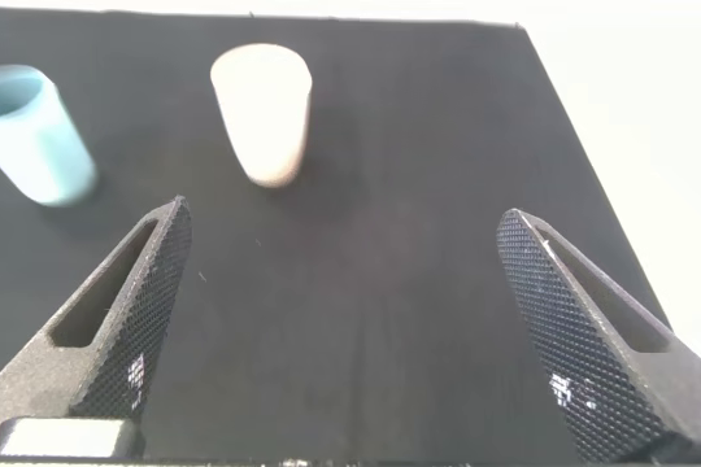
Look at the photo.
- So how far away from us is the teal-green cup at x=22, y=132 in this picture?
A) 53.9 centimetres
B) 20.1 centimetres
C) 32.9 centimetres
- C) 32.9 centimetres
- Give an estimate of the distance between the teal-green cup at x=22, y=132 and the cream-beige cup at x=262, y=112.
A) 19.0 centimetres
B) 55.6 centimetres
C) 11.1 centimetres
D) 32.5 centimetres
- A) 19.0 centimetres
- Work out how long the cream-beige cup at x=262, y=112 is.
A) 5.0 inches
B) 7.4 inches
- A) 5.0 inches
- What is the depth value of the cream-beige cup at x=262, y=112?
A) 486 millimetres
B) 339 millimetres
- B) 339 millimetres
